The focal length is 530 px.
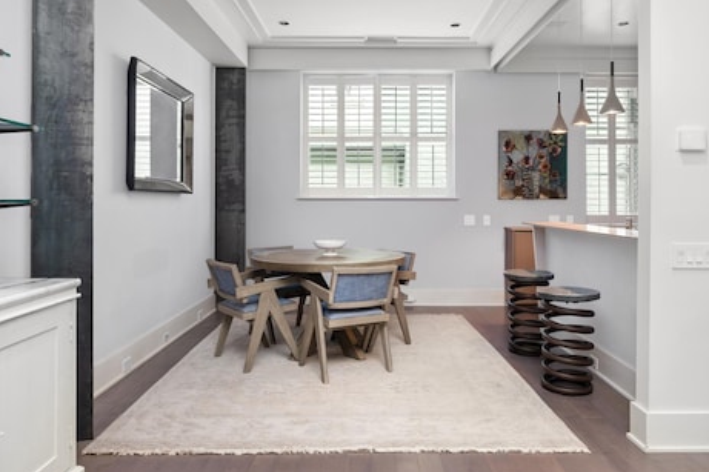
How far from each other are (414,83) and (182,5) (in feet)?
10.1

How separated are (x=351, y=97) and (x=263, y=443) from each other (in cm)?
451

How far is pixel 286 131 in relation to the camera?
6169mm

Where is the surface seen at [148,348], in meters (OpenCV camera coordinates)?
(-1.56, 0.85, 4.13)

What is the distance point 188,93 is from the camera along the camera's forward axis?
483 centimetres

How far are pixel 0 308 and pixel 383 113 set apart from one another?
510 cm

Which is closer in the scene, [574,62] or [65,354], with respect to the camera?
[65,354]

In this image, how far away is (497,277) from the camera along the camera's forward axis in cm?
616

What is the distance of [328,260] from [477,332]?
5.64 feet

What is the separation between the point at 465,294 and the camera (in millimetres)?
6150

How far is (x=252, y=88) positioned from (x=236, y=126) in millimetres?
585

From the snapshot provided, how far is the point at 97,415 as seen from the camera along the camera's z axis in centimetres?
303

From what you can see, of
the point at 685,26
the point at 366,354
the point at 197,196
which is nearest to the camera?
the point at 685,26

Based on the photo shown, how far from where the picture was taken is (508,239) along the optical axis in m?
5.55

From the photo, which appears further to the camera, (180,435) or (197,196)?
(197,196)

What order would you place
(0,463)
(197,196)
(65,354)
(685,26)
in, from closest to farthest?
(0,463) < (65,354) < (685,26) < (197,196)

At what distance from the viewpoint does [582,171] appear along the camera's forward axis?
6.13 meters

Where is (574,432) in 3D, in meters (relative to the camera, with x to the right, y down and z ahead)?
(1.14, 1.01, 2.78)

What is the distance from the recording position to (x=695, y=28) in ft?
8.16

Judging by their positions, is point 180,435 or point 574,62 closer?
point 180,435

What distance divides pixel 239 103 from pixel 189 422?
3898mm

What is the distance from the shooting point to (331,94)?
247 inches

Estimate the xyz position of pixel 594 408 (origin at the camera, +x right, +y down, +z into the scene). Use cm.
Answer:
(140, 100, 312)
